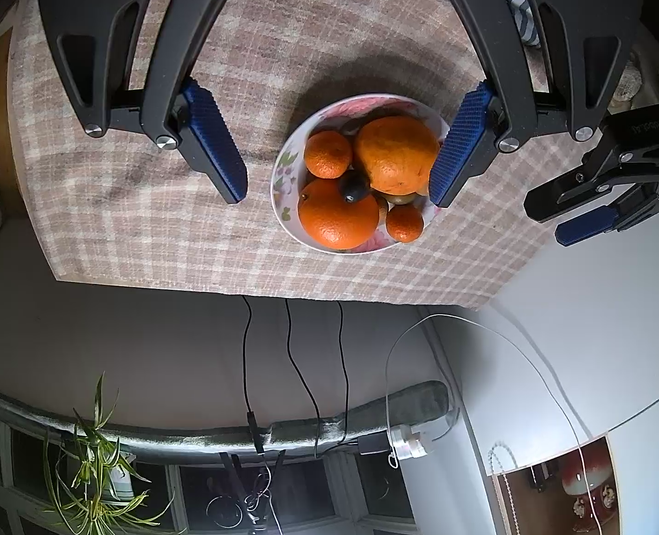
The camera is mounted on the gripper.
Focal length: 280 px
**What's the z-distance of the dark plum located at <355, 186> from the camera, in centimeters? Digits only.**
20.8

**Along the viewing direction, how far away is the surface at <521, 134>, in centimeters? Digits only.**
6.4

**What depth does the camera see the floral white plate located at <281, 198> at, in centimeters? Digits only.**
24.4

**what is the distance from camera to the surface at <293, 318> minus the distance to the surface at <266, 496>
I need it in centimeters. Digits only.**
18.1

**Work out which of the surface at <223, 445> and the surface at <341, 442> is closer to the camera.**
surface at <223, 445>

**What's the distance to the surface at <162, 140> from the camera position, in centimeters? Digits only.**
7.1

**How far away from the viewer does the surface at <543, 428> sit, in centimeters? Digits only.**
37.6

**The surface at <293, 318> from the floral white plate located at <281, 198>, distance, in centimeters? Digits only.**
34.5

